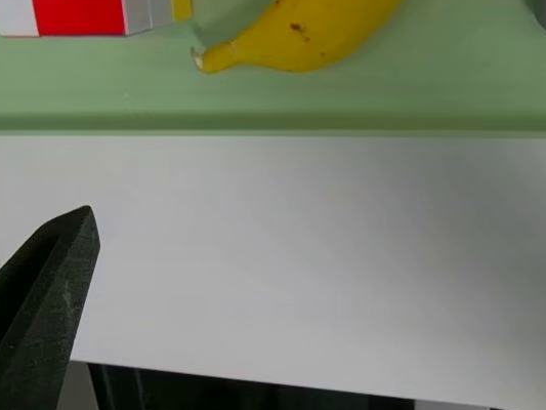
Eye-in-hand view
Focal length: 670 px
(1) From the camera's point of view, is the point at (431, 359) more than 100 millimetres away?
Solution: yes
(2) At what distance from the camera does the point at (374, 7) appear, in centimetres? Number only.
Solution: 23.6
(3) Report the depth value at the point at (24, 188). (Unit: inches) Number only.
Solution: 14.0
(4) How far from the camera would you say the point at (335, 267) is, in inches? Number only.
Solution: 12.5
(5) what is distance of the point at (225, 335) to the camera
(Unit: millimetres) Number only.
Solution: 352
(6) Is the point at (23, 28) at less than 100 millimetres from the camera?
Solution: no
